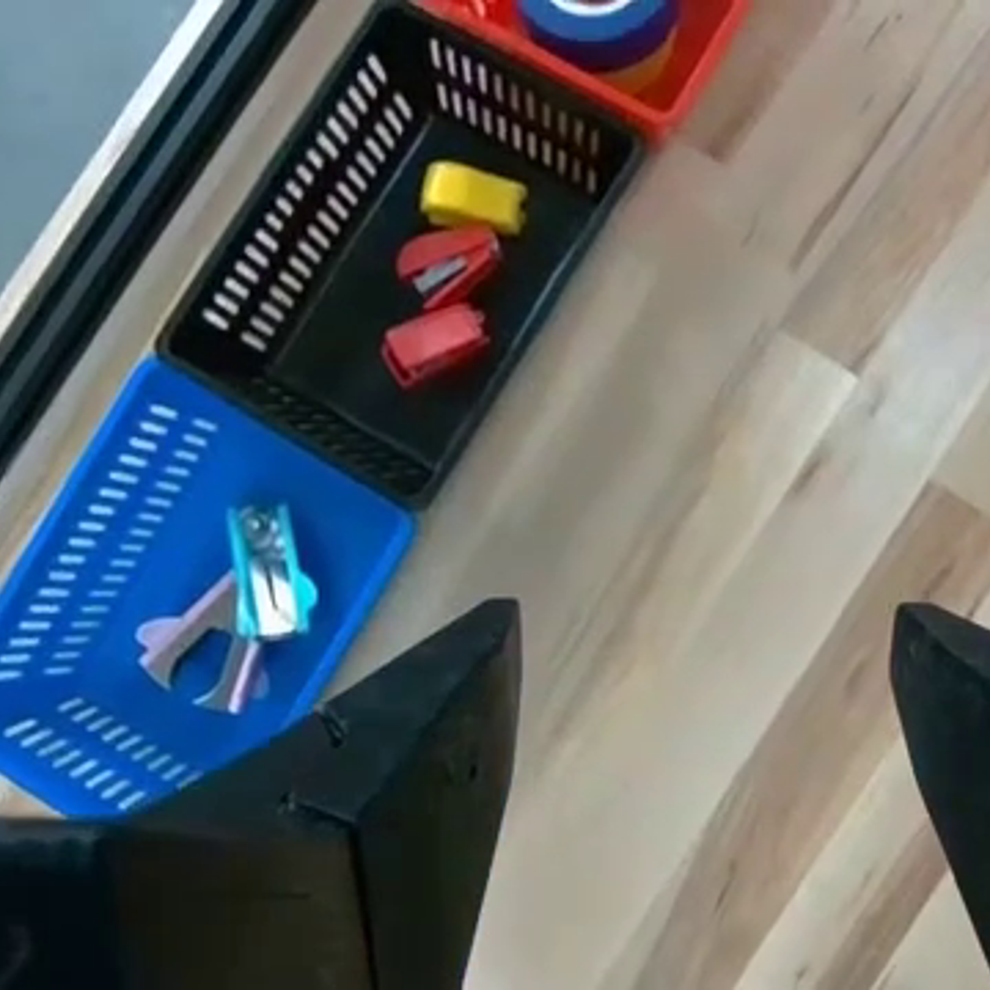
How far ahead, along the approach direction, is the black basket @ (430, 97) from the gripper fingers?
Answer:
11.6in.
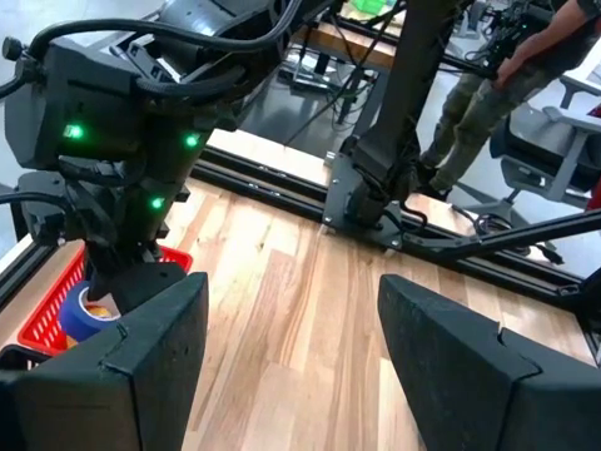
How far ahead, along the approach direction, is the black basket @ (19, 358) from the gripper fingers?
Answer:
7.4in.
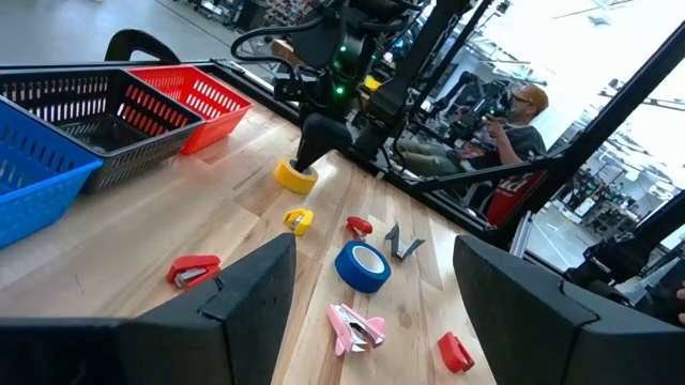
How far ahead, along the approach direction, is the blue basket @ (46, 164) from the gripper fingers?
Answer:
5.7in.
